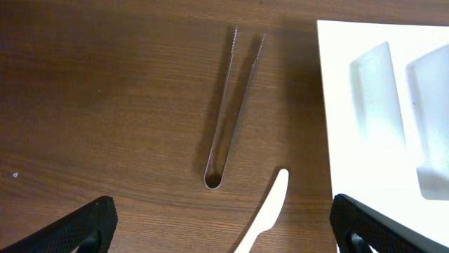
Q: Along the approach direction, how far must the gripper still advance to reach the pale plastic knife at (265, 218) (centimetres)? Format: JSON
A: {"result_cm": 12.5}
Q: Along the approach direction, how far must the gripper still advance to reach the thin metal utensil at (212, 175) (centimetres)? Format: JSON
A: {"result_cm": 15.9}
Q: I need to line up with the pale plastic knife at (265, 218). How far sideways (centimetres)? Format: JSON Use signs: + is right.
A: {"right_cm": 4.9}
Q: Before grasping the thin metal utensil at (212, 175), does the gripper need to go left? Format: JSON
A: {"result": true}
